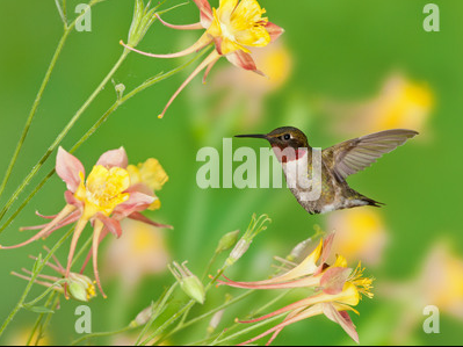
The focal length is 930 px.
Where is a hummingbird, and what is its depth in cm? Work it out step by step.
Pixel: (330, 166)
Edge pixels: (234, 136), (416, 134)
Apparent size = √((416 − 234)² + (136 − 134)²) = 182 px
True size ≈ 8.3 cm
Distance from the camera = focal length × true size / apparent size = 930 × 8.3 / 182 = 42.4 cm
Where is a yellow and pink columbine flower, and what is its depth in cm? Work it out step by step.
Pixel: (325, 296)
Edge pixels: (219, 283), (371, 281)
Apparent size = √((371 − 219)² + (283 − 281)²) = 152 px
True size ≈ 6.8 cm
Distance from the camera = focal length × true size / apparent size = 930 × 6.8 / 152 = 41.6 cm
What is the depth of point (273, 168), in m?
0.442
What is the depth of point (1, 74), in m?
0.429
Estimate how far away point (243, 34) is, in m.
0.418
